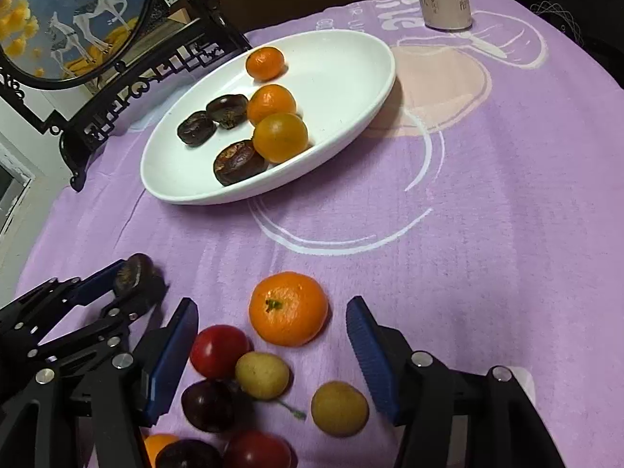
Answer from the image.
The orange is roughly 4 centimeters across.
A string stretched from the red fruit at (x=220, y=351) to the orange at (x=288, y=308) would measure 4 centimeters.
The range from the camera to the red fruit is 14 centimeters.
